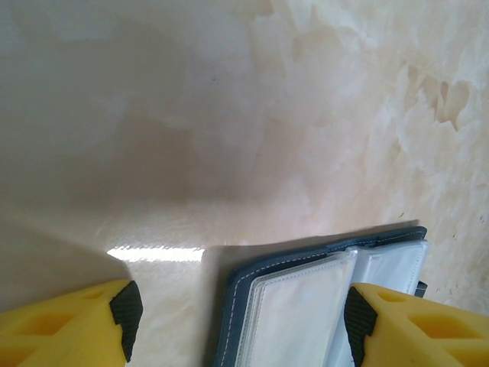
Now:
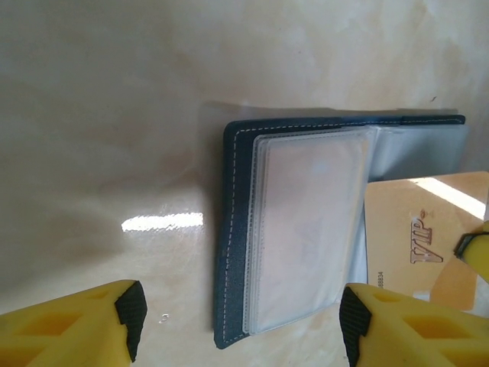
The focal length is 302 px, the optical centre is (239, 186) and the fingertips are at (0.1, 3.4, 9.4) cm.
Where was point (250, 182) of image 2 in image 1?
[243, 317]
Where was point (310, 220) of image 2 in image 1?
[293, 340]
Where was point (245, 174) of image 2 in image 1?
[240, 312]
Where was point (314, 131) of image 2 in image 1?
[303, 264]
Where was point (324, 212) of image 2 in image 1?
[306, 331]
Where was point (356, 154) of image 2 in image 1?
[338, 279]
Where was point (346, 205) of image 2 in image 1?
[326, 322]
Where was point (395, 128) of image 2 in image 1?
[371, 252]
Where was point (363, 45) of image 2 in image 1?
[349, 181]
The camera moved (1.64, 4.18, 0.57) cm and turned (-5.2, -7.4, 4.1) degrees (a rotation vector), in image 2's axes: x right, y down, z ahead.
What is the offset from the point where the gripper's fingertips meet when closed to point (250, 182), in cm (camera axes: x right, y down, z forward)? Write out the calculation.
Same point in image 1: (243, 317)
Lens distortion: small
Corrected for the turn = (243, 317) rotated by (5.2, 7.4, -4.1) degrees = (290, 285)
Disparity in y = 285 − 182 = 103 px
Pixels from centre = 285 − 186 = 99 px
Depth = (focal length × move down − pixels from centre × move ahead) / disparity = (302 × 4.18 − 99 × 0.57) / 103 = (1262.36 − 56.43) / 103 = 1205.93 / 103 = 11.7 cm
Right of the camera = (x − centre x) × depth / focal length = (250 − 239) × 11.7 / 302 = 0.4 cm
Down from the camera = (y − centre y) × depth / focal length = (182 − 186) × 11.7 / 302 = -0.2 cm
From the fingertips = (right, down, depth) − fingertips = (0.4, -0.2, 11.7) − (0.1, 3.4, 9.4) = (0.3, -3.6, 2.3) cm
Would closing now pinch that exact spot? no
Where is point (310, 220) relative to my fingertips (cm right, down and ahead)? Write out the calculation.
Same point in image 1: (293, 340)
Lens distortion: small
Corrected for the turn = (293, 340) rotated by (5.2, 7.4, -4.1) degrees = (341, 306)
Disparity in y = 306 − 220 = 86 px
Pixels from centre = 306 − 186 = 120 px
Depth = (focal length × move down − pixels from centre × move ahead) / disparity = (302 × 4.18 − 120 × 0.57) / 86 = (1262.36 − 68.4) / 86 = 1193.96 / 86 = 13.9 cm
Right of the camera = (x − centre x) × depth / focal length = (310 − 239) × 13.9 / 302 = 3.3 cm
Down from the camera = (y − centre y) × depth / focal length = (220 − 186) × 13.9 / 302 = 1.6 cm
From the fingertips = (right, down, depth) − fingertips = (3.3, 1.6, 13.9) − (0.1, 3.4, 9.4) = (3.2, -1.8, 4.5) cm
Would closing now pinch that exact spot? no
